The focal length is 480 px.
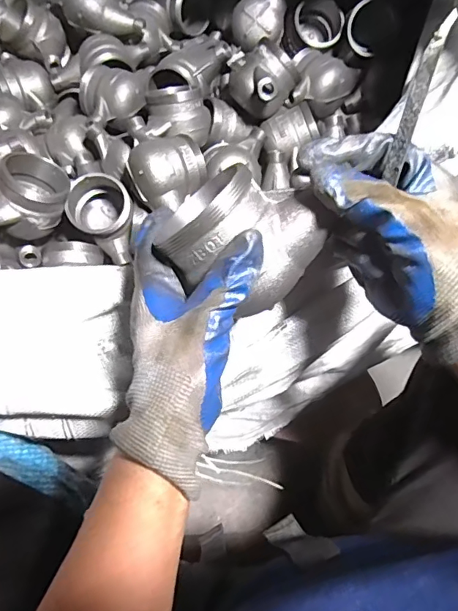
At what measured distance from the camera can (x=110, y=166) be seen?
0.637 meters

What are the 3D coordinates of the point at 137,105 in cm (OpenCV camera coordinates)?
(-13.1, -28.6, 68.4)

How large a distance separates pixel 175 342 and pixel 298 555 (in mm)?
200

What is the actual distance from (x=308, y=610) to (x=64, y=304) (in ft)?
0.962

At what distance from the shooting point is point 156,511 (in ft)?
0.862

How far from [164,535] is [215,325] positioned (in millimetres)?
122

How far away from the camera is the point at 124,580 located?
10.00 inches

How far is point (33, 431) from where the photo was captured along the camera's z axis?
395 millimetres

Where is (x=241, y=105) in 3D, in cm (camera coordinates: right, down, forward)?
(1.8, -27.8, 66.3)

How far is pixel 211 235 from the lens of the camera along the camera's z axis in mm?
282

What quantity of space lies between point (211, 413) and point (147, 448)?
0.047m

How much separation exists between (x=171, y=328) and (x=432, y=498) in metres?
0.251

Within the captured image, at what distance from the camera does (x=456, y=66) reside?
1.498ft

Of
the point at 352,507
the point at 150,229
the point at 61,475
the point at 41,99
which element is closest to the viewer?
the point at 150,229

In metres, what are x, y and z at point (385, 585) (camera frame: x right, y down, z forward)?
(0.078, 0.139, 0.236)

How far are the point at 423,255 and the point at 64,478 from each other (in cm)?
38.7

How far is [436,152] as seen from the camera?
40.7 cm

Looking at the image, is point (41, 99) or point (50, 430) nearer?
point (50, 430)

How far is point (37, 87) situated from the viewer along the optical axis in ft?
2.370

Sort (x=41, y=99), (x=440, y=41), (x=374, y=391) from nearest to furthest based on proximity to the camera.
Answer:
(x=440, y=41), (x=374, y=391), (x=41, y=99)

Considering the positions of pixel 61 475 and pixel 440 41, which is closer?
pixel 440 41

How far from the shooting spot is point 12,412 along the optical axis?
0.361 m

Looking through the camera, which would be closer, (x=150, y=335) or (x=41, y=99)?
(x=150, y=335)
